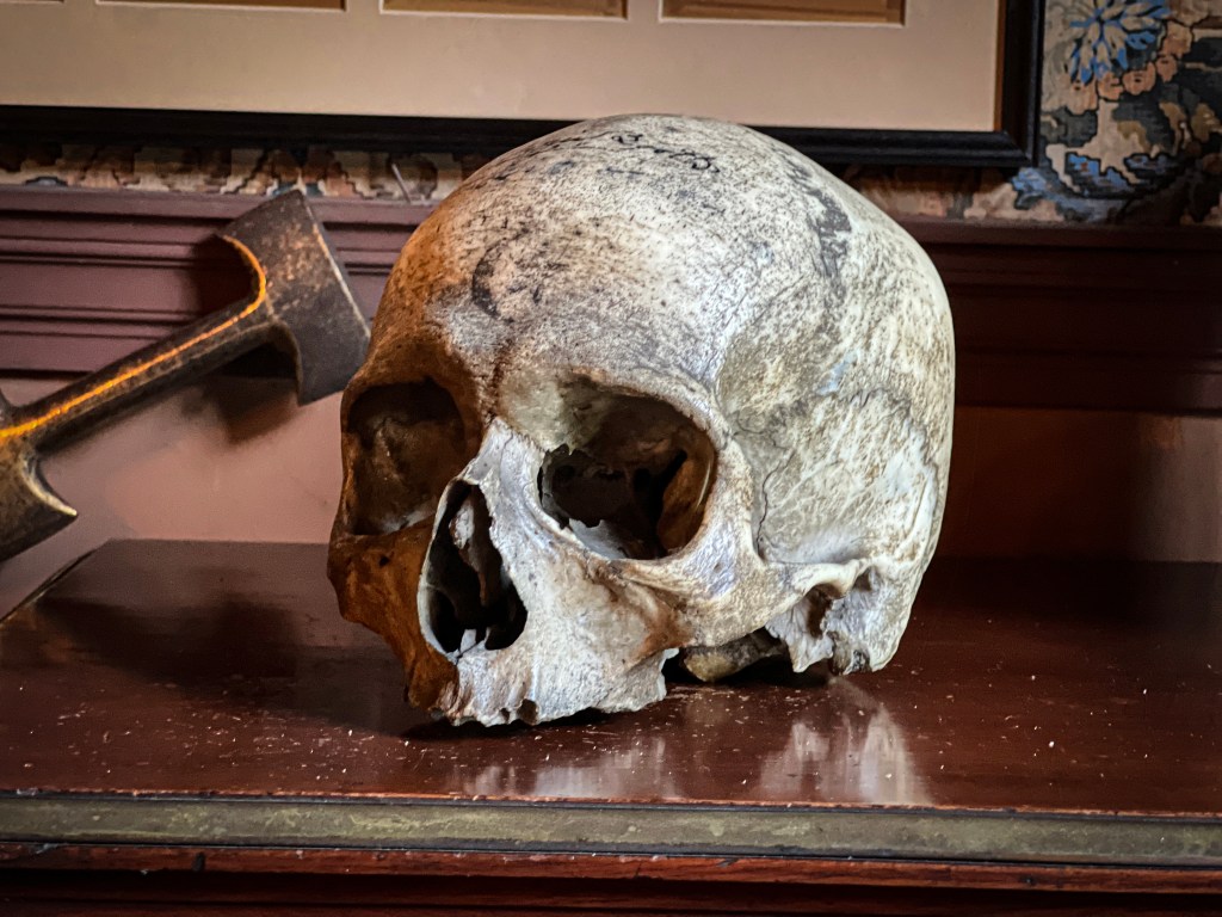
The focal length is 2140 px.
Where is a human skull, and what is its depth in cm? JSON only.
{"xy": [643, 423], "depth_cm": 52.0}
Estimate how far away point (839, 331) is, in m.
0.535
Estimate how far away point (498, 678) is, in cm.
49.4
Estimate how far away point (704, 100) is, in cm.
71.1
